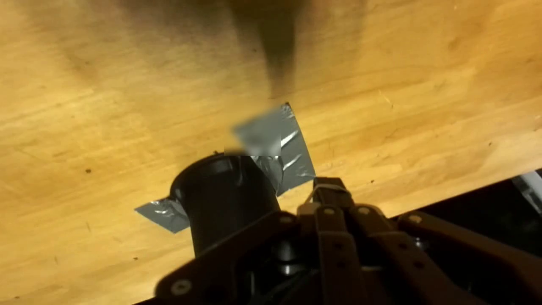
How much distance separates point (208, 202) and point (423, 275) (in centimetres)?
18.0

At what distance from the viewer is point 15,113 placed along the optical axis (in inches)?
6.73

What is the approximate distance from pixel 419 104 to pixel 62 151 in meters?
0.278

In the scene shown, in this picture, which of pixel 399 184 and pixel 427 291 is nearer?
pixel 427 291

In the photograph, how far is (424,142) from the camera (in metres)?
0.328

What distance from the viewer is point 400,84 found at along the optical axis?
0.245 m

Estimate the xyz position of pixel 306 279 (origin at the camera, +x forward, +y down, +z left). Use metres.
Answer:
(0.092, 0.037, -0.010)

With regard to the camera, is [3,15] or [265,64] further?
[265,64]

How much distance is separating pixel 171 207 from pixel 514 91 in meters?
0.346

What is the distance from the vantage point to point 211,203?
23.8cm

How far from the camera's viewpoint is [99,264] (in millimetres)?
336

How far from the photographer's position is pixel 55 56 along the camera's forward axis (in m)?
0.153

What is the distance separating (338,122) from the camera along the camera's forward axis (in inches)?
10.26

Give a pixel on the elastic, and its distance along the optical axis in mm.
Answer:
[332, 186], 154 mm

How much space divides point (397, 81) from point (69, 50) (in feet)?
0.706

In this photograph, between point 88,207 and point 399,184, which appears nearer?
point 88,207

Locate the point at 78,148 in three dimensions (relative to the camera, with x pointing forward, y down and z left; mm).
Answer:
(203, -4, 127)

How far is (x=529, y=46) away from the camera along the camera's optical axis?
254mm
